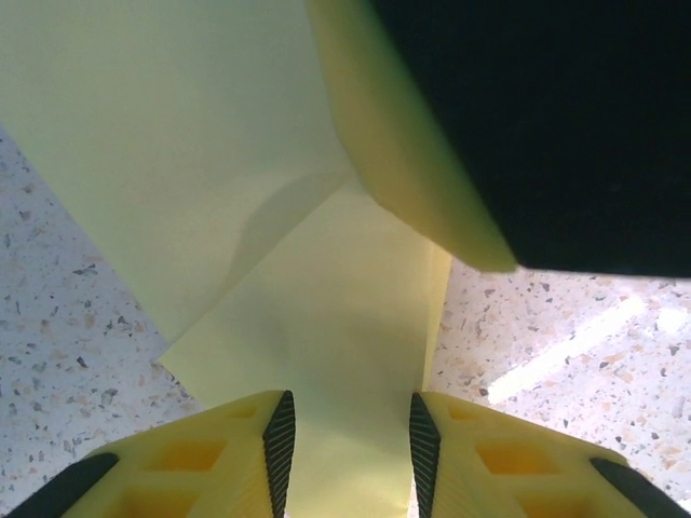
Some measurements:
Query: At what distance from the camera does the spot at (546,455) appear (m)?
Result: approx. 0.063 meters
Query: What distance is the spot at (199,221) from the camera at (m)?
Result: approx. 0.109 meters
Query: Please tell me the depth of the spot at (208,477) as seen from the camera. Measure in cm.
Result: approx. 5.8 centimeters
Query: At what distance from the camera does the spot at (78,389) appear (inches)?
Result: approx. 4.6 inches
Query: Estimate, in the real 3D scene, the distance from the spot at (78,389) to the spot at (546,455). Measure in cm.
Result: approx. 12.0 centimeters
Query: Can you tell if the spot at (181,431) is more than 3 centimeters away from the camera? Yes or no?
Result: yes
